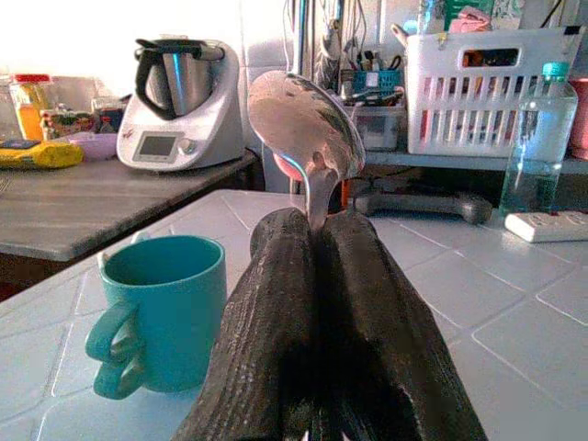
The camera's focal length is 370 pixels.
width of the metal spoon ... 0.030 meters
the metal spoon depth estimate ... 0.121 meters
